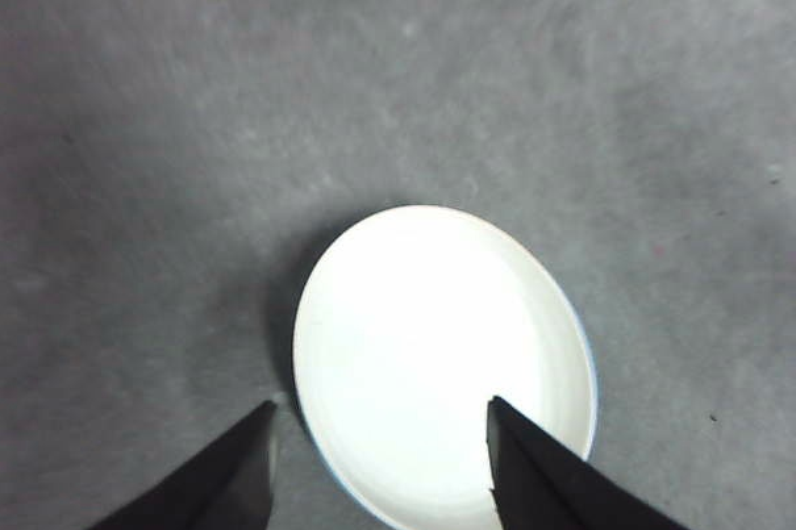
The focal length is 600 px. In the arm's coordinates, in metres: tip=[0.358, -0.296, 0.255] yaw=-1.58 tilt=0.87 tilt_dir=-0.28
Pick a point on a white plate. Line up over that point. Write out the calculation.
White plate: pixel (429, 314)
Going straight down, the gripper lands at: (259, 515)
Error right in the image ≈ 0.098 m
Error up in the image ≈ 0.123 m
Image right, in the arm's axes = (cos(yaw), sin(yaw)) = (cos(-1.58), sin(-1.58)) = (-0.009, -1.000)
Image up, in the arm's axes = (-sin(yaw), cos(yaw)) = (1.000, -0.009)
Move = error right × image right + error up × image up = 0.098 × (-0.009, -1.000) + 0.123 × (1.000, -0.009) = (0.122, -0.099) m
Target = tip + move = (0.358, -0.296) + (0.122, -0.099) = (0.480, -0.395) m
Length of the move = √(0.122² + (-0.099)²) = 0.157 m
Lined up already (within 0.02 m)? 0.157 ≥ 0.02, so no
